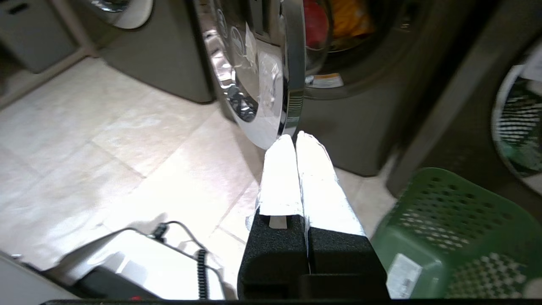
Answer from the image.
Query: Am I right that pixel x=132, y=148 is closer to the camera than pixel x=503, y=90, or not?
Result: No
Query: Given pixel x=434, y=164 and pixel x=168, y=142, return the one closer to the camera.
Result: Pixel x=434, y=164
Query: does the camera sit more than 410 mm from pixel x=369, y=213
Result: Yes
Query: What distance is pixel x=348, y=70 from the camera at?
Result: About 711 mm
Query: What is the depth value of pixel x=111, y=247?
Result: About 605 mm
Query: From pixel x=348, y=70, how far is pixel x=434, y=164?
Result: About 340 mm
